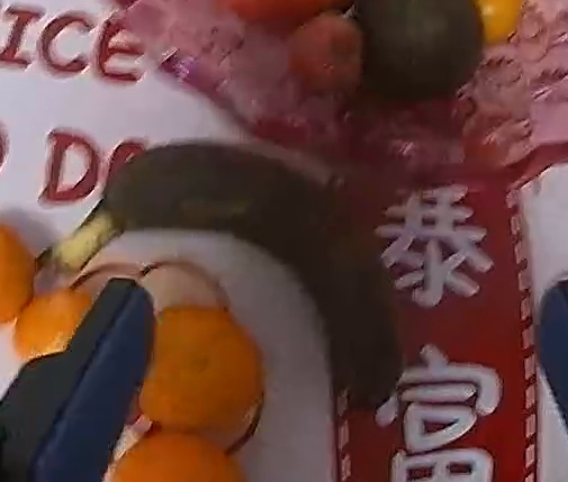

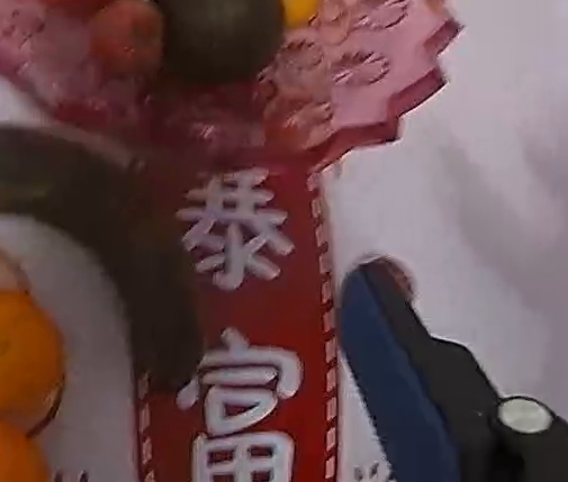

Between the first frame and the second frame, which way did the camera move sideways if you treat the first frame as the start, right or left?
right

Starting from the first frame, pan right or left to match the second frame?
right

